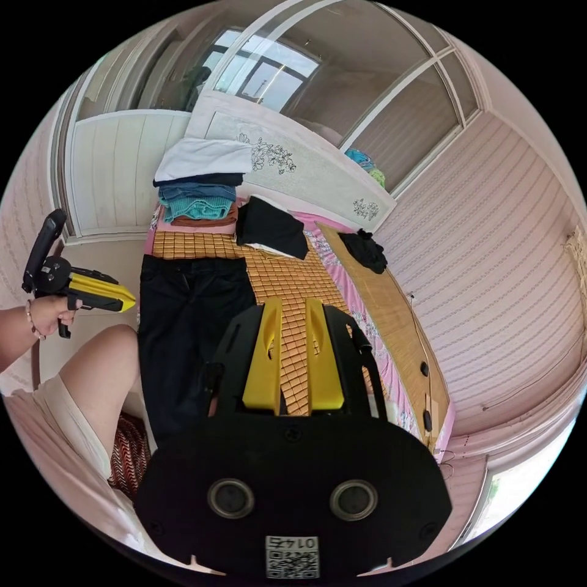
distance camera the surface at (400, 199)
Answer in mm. about 1443 millimetres
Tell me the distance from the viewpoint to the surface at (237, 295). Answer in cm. about 57.5 centimetres
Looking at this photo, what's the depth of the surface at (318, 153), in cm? about 83.4 centimetres
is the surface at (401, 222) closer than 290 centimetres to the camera yes
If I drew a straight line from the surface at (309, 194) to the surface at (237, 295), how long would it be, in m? about 0.940 metres
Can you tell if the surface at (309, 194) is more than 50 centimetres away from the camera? yes
